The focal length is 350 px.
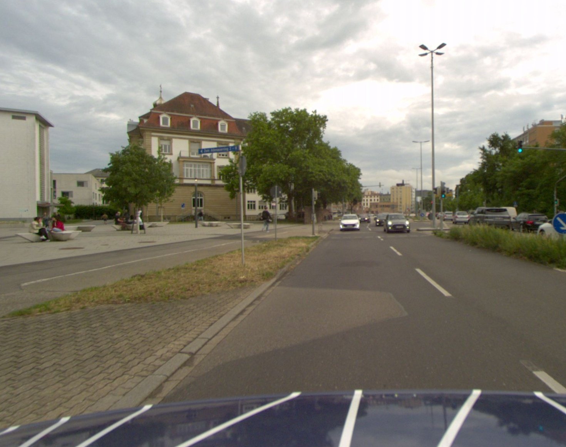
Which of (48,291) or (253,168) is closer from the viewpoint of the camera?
(48,291)

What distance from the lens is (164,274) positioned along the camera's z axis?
964 cm

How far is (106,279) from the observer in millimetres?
9611

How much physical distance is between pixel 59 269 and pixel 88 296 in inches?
169

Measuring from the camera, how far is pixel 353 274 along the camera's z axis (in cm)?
917

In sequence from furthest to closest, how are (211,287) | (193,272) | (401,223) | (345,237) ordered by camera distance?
(401,223) > (345,237) > (193,272) > (211,287)

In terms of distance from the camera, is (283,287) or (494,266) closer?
(283,287)

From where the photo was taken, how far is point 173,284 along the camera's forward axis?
8262 mm

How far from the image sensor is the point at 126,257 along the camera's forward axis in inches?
535

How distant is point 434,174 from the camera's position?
2567 cm

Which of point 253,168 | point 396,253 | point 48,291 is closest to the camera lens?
point 48,291

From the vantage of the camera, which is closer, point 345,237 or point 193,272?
point 193,272

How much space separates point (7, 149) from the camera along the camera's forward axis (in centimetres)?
4552

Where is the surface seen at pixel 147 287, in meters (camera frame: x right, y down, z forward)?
(-2.69, 1.33, 8.24)

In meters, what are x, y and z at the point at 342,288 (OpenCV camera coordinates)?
(1.40, 1.43, 7.68)

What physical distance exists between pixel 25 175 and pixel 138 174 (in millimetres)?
29217

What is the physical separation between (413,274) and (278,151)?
43005 mm

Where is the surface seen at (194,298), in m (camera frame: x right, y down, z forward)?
(-1.55, 1.41, 7.21)

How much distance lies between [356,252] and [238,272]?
19.2ft

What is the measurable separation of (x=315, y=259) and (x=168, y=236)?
12.9 metres

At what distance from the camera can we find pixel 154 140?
60.9 metres

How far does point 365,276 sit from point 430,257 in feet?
12.2

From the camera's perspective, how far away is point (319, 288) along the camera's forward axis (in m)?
7.87
